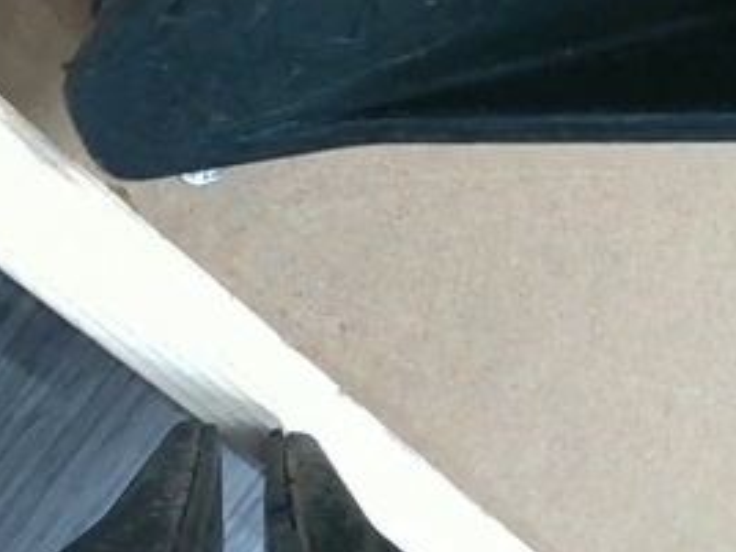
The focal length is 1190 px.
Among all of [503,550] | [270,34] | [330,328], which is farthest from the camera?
[503,550]

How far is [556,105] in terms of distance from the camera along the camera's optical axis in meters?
0.11

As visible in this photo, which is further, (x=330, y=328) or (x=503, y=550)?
(x=503, y=550)

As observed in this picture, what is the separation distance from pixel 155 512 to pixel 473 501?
82mm

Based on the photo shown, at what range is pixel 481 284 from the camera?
169 mm

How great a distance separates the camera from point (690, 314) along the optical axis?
0.19 m

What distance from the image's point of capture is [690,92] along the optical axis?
0.351 ft

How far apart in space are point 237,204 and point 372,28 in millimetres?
44

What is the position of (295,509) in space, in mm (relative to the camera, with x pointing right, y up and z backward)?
(-7, -22, -110)

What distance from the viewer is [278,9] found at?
0.10 meters

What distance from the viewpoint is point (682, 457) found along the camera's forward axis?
20.3cm

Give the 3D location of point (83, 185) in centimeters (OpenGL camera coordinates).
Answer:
(-3.2, 1.0, -13.2)

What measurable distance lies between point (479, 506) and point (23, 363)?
2.83 inches

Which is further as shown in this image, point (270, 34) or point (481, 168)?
point (481, 168)

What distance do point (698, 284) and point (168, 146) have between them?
10.7 centimetres

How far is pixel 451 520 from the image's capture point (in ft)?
0.57

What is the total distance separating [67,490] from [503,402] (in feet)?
0.21

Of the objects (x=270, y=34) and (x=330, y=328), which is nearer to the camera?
(x=270, y=34)

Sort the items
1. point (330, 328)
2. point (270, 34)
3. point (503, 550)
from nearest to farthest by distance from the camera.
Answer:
1. point (270, 34)
2. point (330, 328)
3. point (503, 550)

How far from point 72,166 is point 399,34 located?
0.04 meters

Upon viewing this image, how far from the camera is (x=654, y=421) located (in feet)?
0.64

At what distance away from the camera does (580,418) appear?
18.7 cm

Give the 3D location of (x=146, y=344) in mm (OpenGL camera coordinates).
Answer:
(-26, -8, -139)
